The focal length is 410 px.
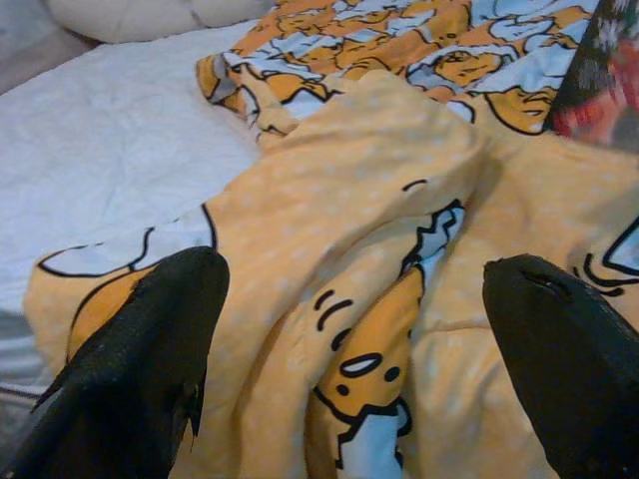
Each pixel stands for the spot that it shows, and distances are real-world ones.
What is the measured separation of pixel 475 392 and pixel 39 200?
639 millimetres

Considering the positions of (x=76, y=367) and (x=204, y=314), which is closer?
(x=76, y=367)

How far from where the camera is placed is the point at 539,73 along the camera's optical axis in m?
0.53

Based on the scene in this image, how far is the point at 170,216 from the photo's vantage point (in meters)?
0.48

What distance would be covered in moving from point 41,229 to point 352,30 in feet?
2.35

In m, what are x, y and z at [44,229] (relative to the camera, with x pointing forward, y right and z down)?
(0.534, -0.366, -0.016)

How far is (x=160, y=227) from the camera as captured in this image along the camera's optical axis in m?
0.42

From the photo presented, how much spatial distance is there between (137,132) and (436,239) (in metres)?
0.60

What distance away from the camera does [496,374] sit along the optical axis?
256mm

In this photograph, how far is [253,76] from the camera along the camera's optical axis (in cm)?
55.3

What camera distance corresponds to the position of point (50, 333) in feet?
1.16

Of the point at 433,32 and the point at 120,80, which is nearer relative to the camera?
the point at 433,32

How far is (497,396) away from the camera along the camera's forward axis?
0.826 feet

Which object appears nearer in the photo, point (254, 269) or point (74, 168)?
point (254, 269)

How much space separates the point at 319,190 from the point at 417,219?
0.297 ft

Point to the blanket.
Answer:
(349, 249)

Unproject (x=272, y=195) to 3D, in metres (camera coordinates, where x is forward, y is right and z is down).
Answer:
(0.381, -0.047, -0.043)

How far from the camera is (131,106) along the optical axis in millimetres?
838
